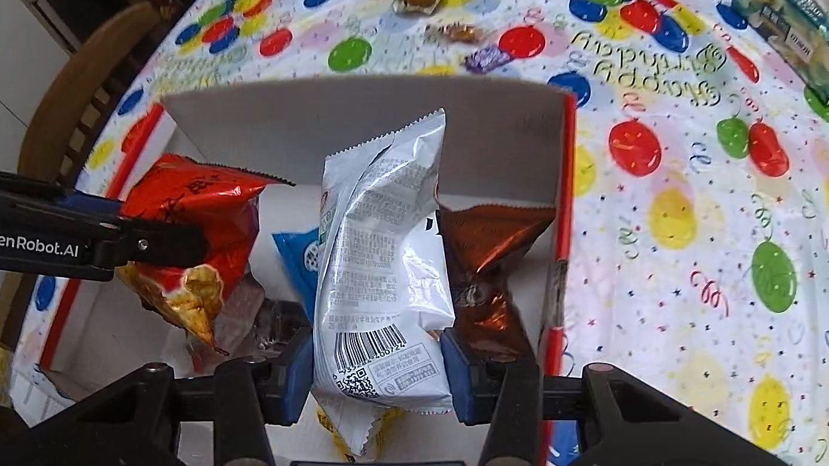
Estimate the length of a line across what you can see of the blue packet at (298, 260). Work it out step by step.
Real size ~ 5.4 cm
Endpoints: (295, 232), (305, 310)
Size in the image = sqrt((305 - 295)**2 + (310 - 232)**2) = 79 px
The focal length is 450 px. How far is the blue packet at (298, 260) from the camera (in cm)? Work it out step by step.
Distance from the camera = focal length * real size / size in the image = 450 * 5.4 / 79 = 30.8 cm
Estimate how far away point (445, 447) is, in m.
0.237
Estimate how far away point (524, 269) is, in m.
0.275
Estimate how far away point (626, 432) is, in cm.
5.9
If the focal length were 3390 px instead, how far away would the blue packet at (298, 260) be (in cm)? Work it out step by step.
Distance from the camera = focal length * real size / size in the image = 3390 * 5.4 / 79 = 231.7 cm
